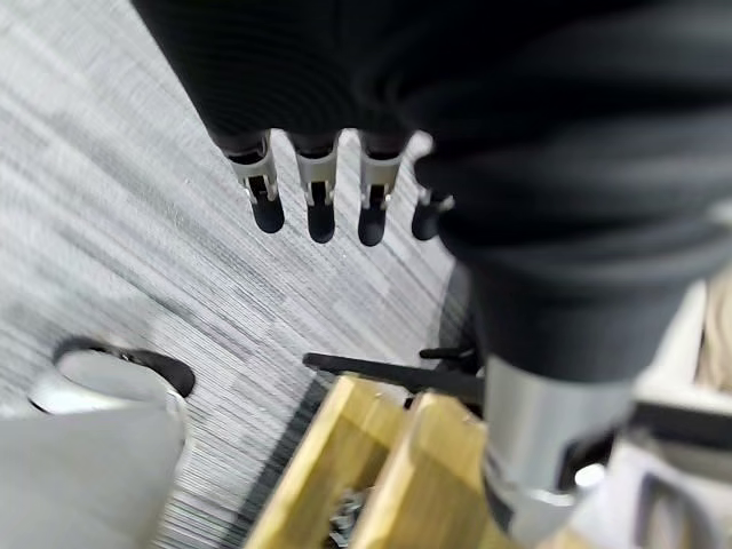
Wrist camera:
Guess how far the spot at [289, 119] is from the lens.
0.080 metres
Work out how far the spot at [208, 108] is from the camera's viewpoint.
0.080 metres
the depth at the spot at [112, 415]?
0.230 metres
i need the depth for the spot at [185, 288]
0.567 metres
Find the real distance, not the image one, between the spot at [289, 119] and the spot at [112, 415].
0.241 metres
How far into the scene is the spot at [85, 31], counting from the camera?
0.501 metres
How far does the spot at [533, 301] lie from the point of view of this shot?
0.053 metres
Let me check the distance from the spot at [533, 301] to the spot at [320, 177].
0.126 metres
